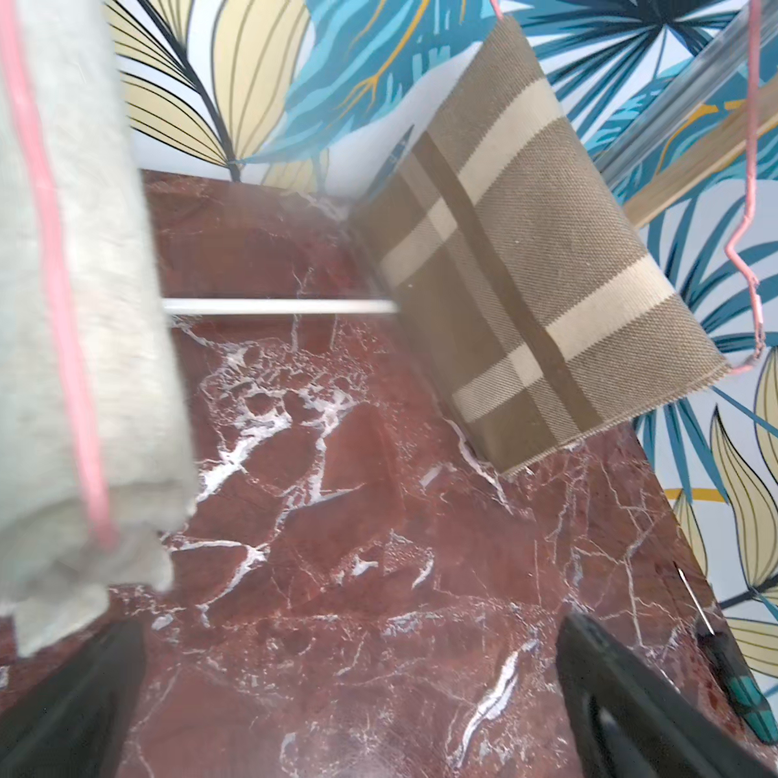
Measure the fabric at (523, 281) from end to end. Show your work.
Actual span ≈ 29.7 cm
Opposite edges: (428, 127), (612, 425)
Span in pixels = √((612 − 428)² + (425 − 127)²) = 350 px
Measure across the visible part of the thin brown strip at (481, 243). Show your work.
Actual span ≈ 29.6 cm
Opposite edges: (419, 139), (591, 428)
Span in pixels = √((591 − 419)² + (428 − 139)²) = 336 px
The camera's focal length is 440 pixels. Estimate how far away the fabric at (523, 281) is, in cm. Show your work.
Distance = focal length × actual span / span in pixels = 440 × 29.7 / 350 = 37.3 cm
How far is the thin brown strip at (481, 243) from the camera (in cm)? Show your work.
Distance = focal length × actual span / span in pixels = 440 × 29.6 / 336 = 38.8 cm
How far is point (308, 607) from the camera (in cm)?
33.9
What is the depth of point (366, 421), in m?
0.431
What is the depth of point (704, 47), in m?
0.533
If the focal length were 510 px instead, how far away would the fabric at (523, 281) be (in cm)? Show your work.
Distance = focal length × actual span / span in pixels = 510 × 29.7 / 350 = 43.3 cm
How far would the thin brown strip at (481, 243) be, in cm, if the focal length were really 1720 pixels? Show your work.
Distance = focal length × actual span / span in pixels = 1720 × 29.6 / 336 = 151.5 cm
